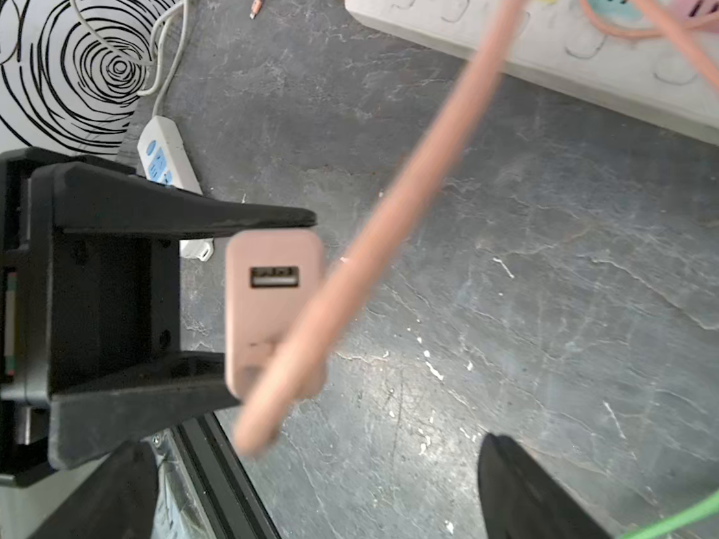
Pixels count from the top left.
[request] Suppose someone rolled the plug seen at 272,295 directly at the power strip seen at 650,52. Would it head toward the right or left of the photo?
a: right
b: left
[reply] a
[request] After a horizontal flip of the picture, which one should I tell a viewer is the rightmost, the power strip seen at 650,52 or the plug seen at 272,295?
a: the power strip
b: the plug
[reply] b
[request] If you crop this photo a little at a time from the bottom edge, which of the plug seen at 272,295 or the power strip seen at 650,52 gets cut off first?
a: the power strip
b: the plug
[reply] b
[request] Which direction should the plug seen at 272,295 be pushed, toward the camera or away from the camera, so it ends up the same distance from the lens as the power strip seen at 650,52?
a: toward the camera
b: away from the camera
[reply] b
